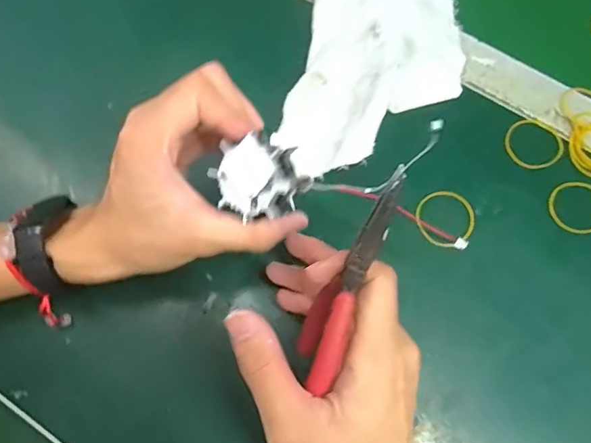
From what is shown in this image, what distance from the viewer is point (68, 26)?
1.663ft

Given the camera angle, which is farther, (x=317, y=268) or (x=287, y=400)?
(x=317, y=268)

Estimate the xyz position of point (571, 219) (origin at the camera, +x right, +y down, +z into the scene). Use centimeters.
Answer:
(18.9, -0.1, 32.8)

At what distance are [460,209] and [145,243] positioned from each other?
0.207 m

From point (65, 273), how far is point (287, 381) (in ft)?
0.488

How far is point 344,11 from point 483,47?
0.367 feet

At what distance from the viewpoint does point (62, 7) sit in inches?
19.23

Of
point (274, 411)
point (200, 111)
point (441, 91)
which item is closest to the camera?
point (274, 411)

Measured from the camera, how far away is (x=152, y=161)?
0.238 m

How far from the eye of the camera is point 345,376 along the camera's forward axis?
212 mm

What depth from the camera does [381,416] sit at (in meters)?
0.207

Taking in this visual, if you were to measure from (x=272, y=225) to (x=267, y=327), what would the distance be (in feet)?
0.200

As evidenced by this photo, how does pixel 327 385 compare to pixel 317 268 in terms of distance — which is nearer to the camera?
pixel 327 385

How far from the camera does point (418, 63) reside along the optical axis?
1.177ft

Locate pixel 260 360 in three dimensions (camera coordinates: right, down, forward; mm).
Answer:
(-15, 58, 202)

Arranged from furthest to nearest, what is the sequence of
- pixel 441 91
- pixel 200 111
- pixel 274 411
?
pixel 441 91 > pixel 200 111 > pixel 274 411

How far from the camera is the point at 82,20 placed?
1.654 feet

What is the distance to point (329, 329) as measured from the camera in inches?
8.55

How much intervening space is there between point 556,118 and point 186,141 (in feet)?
0.874

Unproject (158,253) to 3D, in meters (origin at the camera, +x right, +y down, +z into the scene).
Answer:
(-0.073, 0.017, 0.257)

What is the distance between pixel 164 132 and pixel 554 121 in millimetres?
281

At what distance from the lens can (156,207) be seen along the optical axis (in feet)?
0.802
